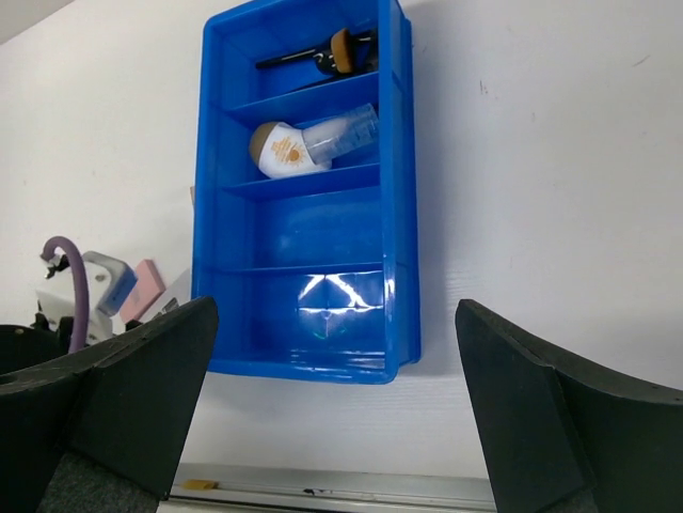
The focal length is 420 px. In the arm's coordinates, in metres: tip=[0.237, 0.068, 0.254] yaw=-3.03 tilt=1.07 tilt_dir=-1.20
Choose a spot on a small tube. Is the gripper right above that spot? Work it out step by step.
Small tube: at (351, 128)
Where the gripper would land: (466, 311)
Offset right in the picture ≈ -0.087 m
Offset up in the picture ≈ 0.165 m
Picture right, in the arm's axes = (cos(yaw), sin(yaw)) = (cos(-3.03), sin(-3.03)) = (-0.994, -0.111)
Picture up, in the arm's axes = (-sin(yaw), cos(yaw)) = (0.111, -0.994)
Move = offset right · picture right + offset up · picture up = -0.087 · (-0.994, -0.111) + 0.165 · (0.111, -0.994) = (0.105, -0.154) m
Target = tip + move = (0.237, 0.068) + (0.105, -0.154) = (0.342, -0.086) m
Length of the move = √(0.105² + (-0.154)²) = 0.186 m
Lined up (within 0.02 m)? 0.186 ≥ 0.02, so no
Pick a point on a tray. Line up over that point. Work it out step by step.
Tray: at (300, 229)
Where the gripper would land: (466, 311)
Offset right in the picture ≈ -0.164 m
Offset up in the picture ≈ 0.085 m
Picture right, in the arm's axes = (cos(yaw), sin(yaw)) = (cos(-3.03), sin(-3.03)) = (-0.994, -0.111)
Picture up, in the arm's axes = (-sin(yaw), cos(yaw)) = (0.111, -0.994)
Move = offset right · picture right + offset up · picture up = -0.164 · (-0.994, -0.111) + 0.085 · (0.111, -0.994) = (0.172, -0.066) m
Target = tip + move = (0.237, 0.068) + (0.172, -0.066) = (0.409, 0.002) m
Length of the move = √(0.172² + (-0.066)²) = 0.184 m
Lined up to begin with (within 0.02 m)? 0.184 ≥ 0.02, so no
